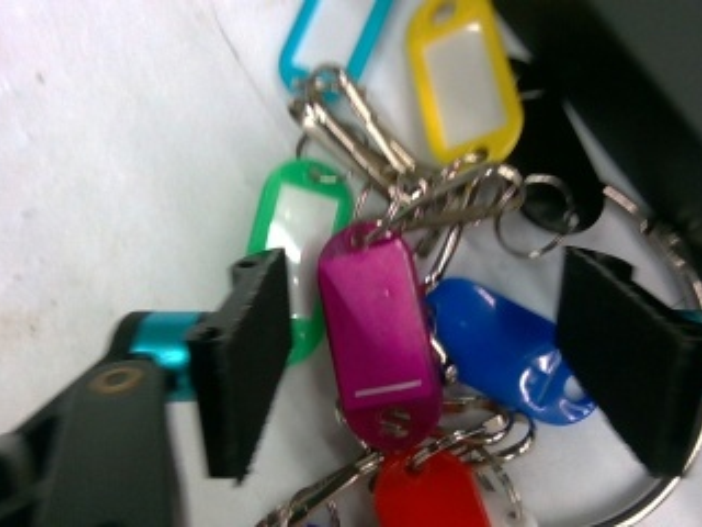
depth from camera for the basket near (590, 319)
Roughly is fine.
basket not found
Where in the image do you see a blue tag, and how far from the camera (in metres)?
(503, 345), 0.10 meters
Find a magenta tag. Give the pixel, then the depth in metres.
(376, 330), 0.10 meters
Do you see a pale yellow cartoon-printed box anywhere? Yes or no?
no
